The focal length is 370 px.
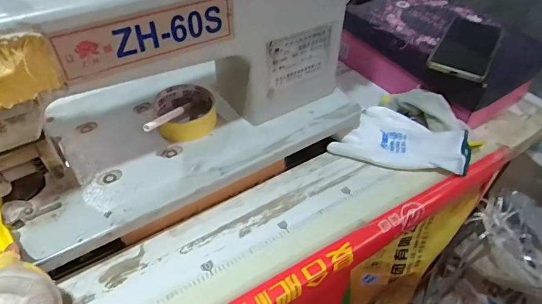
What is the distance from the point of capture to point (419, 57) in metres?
0.56

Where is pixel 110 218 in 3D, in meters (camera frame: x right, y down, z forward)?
(-0.168, 0.069, 0.388)

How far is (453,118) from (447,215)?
168 mm

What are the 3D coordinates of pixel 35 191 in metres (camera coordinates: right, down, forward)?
(-0.262, 0.044, 0.413)

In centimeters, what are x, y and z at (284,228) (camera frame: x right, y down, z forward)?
(1.6, 9.2, 44.7)

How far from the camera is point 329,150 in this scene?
53.1cm

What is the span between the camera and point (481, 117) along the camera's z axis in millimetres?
578

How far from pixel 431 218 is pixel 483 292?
0.24 meters

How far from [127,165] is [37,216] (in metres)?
0.10

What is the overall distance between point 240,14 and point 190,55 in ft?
0.22

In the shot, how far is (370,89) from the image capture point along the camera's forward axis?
65.5 centimetres

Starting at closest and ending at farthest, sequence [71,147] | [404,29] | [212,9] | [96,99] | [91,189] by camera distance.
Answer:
[212,9]
[91,189]
[71,147]
[96,99]
[404,29]

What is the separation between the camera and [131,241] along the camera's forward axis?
0.43 meters

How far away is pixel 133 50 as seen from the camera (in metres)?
0.34

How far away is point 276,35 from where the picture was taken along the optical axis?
16.65 inches

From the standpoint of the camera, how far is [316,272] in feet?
1.33

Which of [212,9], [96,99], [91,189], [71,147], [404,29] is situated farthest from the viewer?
[404,29]

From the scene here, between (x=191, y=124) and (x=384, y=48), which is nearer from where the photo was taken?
(x=191, y=124)

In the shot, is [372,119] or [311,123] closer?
[311,123]

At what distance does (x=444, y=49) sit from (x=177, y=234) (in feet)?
1.53

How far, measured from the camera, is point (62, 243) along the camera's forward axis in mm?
366

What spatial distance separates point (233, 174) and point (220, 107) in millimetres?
140

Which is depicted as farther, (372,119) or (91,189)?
(372,119)
